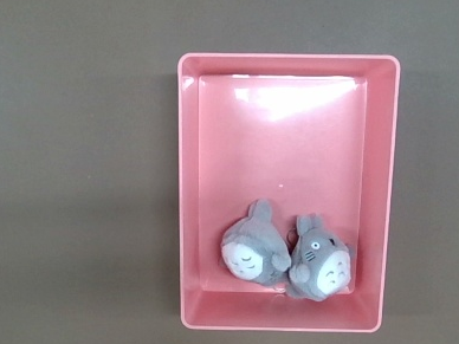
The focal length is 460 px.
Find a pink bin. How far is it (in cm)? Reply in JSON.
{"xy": [292, 130], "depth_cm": 60.4}
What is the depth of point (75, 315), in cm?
66.2
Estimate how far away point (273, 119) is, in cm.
60.3
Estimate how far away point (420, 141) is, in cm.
60.3
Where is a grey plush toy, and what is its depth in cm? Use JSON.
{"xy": [253, 248], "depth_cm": 55.9}
